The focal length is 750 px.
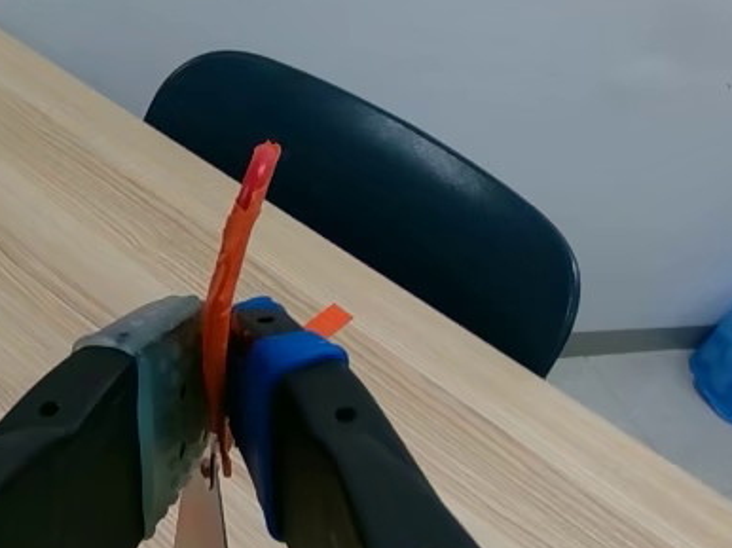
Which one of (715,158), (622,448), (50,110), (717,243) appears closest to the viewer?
(622,448)

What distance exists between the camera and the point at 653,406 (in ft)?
5.77

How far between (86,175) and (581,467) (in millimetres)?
445

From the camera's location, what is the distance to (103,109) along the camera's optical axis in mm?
692

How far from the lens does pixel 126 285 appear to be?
0.52 metres

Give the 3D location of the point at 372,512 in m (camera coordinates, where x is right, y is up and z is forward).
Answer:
(0.001, -0.023, 0.070)

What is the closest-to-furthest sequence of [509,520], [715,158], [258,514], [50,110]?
[258,514]
[509,520]
[50,110]
[715,158]

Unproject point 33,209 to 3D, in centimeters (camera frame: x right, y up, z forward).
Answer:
(-25.7, 5.0, 55.3)

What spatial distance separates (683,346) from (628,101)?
0.85 m

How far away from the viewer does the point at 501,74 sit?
1.17 m

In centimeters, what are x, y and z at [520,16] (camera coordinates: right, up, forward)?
(21.9, 37.0, 110.9)

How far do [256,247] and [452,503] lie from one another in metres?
0.26

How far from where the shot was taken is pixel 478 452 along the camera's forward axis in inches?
19.74

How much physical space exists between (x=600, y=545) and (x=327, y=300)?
0.830 ft

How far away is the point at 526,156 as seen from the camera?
4.287 ft

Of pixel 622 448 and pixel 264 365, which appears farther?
pixel 622 448

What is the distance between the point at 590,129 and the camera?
131.0 centimetres

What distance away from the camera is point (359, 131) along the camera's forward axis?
0.67m

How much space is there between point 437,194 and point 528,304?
0.12 meters

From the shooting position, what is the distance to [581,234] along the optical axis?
1496 mm

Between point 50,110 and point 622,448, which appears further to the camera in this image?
point 50,110

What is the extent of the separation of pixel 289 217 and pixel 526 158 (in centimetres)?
75.7

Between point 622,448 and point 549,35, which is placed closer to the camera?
point 622,448
